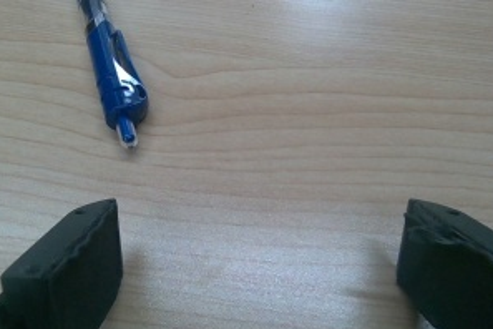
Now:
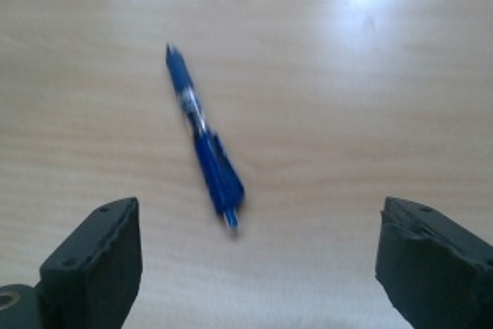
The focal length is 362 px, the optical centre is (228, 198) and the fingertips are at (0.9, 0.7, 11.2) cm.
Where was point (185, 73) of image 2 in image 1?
out of view
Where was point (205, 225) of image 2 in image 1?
[94, 140]
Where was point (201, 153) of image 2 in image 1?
[96, 51]
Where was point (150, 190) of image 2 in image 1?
[27, 98]
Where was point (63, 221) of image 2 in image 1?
out of view
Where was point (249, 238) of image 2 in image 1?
[151, 157]
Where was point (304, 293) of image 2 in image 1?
[214, 227]
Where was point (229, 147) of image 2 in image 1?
[136, 48]
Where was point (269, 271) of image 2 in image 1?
[173, 199]
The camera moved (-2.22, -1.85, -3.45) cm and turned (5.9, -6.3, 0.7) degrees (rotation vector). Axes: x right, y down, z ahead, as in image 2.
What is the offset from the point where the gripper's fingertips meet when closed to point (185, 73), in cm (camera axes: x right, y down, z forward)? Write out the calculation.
Same point in image 1: out of view, so can't triangulate
Depth ≈ 21.9 cm
Right of the camera = (x - centre x) * depth / focal length = (185 - 228) * 21.9 / 362 = -2.6 cm
Down from the camera = (y - centre y) * depth / focal length = (73 - 198) * 21.9 / 362 = -7.6 cm
From the fingertips = (right, down, depth) - fingertips = (-2.6, -7.6, 21.9) - (0.9, 0.7, 11.2) = (-3.5, -8.3, 10.7) cm
Would closing now pinch that exact spot? no
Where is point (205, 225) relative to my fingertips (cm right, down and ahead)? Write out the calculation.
Same point in image 1: (94, 140)
Lens distortion: small
Without the rotation = (94, 140) rotated by (-5.9, 6.3, -0.7) degrees = (138, 180)
Parallax in x = 138 - 205 = -67 px
Pixels from centre = 138 - 228 = -90 px
Depth = (focal length * move right - pixels from centre * move ahead) / parallax = (362 * (-2.22) - (-90) * (-3.45)) / (-67) = (-803.64 - 310.5) / (-67) = -1114.14 / (-67) = 16.6 cm
Right of the camera = (x - centre x) * depth / focal length = (205 - 228) * 16.6 / 362 = -1.1 cm
Down from the camera = (y - centre y) * depth / focal length = (225 - 198) * 16.6 / 362 = 1.2 cm
From the fingertips = (right, down, depth) - fingertips = (-1.1, 1.2, 16.6) - (0.9, 0.7, 11.2) = (-2.0, 0.5, 5.4) cm
Would closing now pinch that exact spot? no
